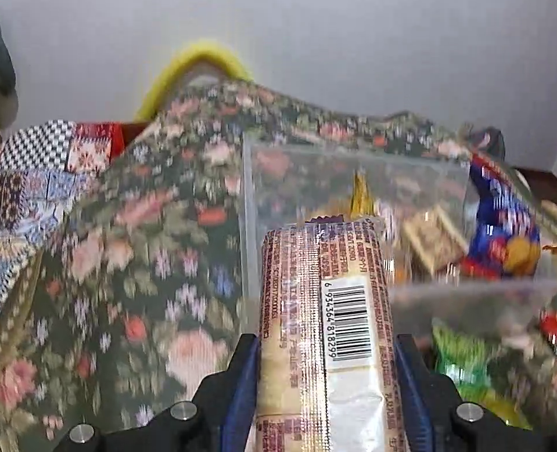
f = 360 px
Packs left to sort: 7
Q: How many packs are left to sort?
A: 7 packs
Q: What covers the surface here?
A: A dark floral cloth with pink and red flowers covers it.
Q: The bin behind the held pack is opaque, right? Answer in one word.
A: Transparent
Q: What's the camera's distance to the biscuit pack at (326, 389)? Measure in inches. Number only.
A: 3.6
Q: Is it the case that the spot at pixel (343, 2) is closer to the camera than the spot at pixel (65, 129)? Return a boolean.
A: False
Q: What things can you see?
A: I can see a wrapped pack with a barcode held by a gripper, a clear plastic bin with packets in it, a green packet, a patterned cloth and a yellow curved object.
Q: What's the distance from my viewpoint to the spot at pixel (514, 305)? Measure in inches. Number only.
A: 8.7
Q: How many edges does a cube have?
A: Twelve edges
